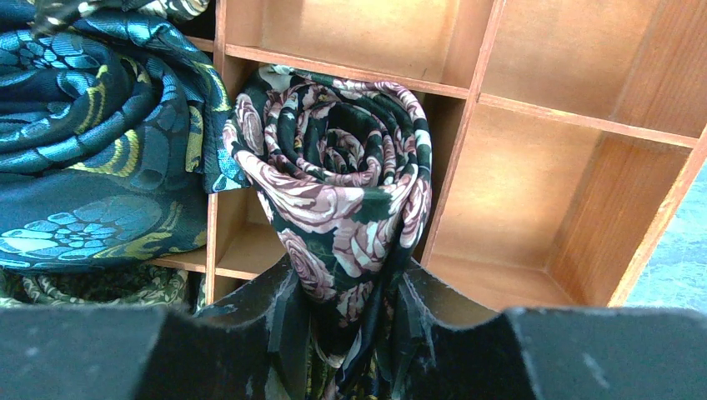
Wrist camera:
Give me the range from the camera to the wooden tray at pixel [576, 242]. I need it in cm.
17.7

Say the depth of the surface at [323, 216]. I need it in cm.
8.5

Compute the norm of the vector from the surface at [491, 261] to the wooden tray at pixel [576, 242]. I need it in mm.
41

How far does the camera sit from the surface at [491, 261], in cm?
19.4

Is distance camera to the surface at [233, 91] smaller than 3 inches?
No.

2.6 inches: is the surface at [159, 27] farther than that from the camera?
Yes.

